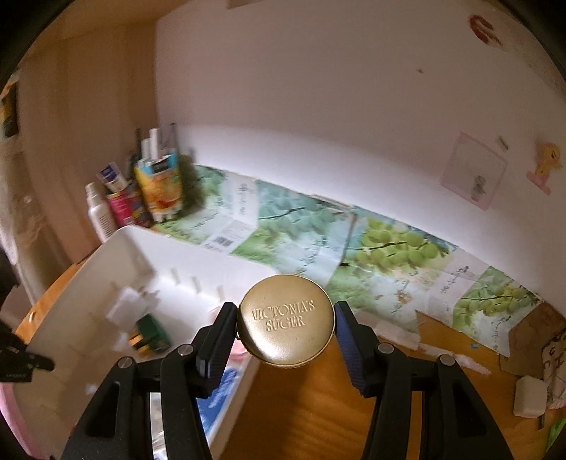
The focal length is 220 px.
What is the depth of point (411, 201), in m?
0.247
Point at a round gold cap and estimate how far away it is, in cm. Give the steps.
Position in the image: (286, 320)
Opposite edges: (240, 302), (331, 338)
Apparent size = √((331 - 240)² + (338 - 302)²) = 98 px
Physical size ≈ 5.5 cm
Distance from the camera = focal length × physical size / apparent size = 220 × 5.5 / 98 = 12.3 cm
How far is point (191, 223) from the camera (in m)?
0.423
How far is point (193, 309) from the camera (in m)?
0.279
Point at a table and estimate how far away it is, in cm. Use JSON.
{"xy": [311, 406], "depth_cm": 19.7}
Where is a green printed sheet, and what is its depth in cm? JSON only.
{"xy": [353, 247], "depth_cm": 34.0}
